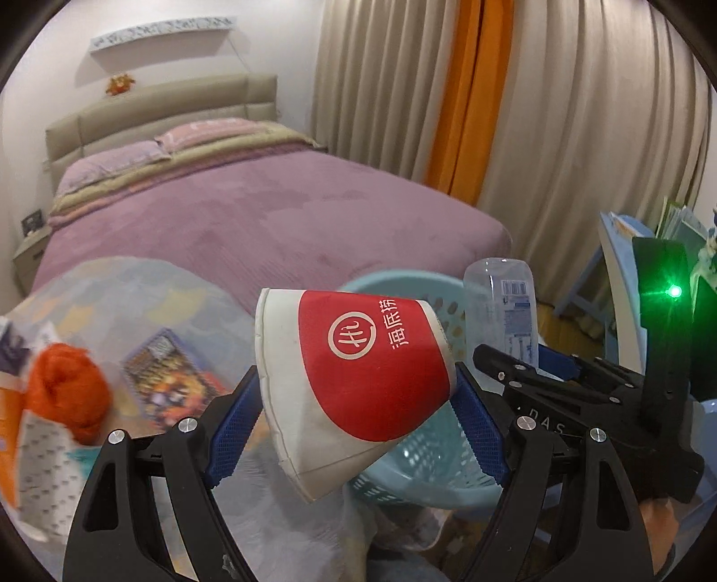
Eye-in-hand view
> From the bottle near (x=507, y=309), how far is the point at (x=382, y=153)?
approx. 195.3 centimetres
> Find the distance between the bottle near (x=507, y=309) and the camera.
approx. 18.4 centimetres
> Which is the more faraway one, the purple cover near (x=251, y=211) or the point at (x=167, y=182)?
the point at (x=167, y=182)
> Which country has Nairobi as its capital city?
Nairobi is the capital of Kenya.
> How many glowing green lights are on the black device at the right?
There is one glowing green light.
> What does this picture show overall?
A black gripper holds up a soft-looking item in a bedroom, with a bed, curtains and a cluttered table in view.
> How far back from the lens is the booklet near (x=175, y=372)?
approx. 15.3 centimetres
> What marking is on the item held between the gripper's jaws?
It has a red patch with a white circular logo and white Chinese characters.
